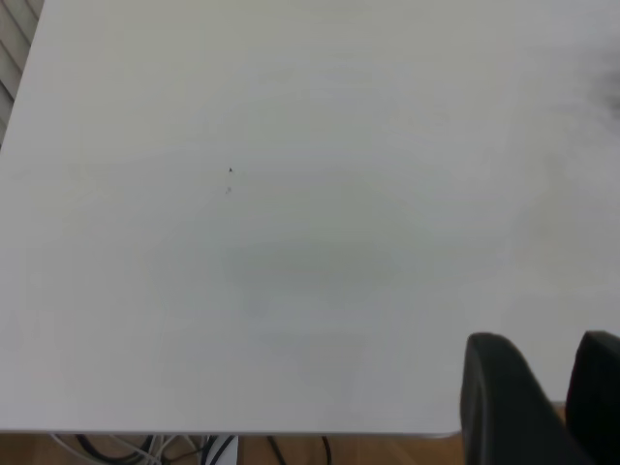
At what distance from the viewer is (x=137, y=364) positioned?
0.471m

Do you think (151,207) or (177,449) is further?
(177,449)

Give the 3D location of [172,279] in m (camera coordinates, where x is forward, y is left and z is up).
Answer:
(0.505, 0.122, -0.034)

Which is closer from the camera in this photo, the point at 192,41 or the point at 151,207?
the point at 151,207

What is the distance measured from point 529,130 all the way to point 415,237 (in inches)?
6.61

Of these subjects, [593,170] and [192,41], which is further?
[192,41]

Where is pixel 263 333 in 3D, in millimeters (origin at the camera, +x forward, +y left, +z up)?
(483, 43, -77)

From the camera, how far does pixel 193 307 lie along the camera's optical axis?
494 millimetres

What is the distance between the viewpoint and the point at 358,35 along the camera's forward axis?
63.6 cm

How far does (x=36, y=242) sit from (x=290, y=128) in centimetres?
25.2

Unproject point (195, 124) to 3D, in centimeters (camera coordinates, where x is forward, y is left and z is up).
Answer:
(58.1, 11.8, 11.3)

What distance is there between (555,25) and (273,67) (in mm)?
306

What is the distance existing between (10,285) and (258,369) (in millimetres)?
223

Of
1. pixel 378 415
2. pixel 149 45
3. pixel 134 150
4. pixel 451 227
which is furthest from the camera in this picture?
pixel 149 45

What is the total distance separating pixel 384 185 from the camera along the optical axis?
550mm

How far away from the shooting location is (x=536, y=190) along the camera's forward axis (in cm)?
54.8

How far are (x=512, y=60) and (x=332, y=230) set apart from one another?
10.85 inches

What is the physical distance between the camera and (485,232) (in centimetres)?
52.8

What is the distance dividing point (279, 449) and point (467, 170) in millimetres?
830

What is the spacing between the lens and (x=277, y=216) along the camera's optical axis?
53.4 cm

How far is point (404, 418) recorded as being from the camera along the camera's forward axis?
454mm

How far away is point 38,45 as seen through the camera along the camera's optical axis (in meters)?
0.627

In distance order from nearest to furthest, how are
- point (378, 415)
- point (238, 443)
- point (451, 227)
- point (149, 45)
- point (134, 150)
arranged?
point (378, 415) → point (451, 227) → point (134, 150) → point (149, 45) → point (238, 443)
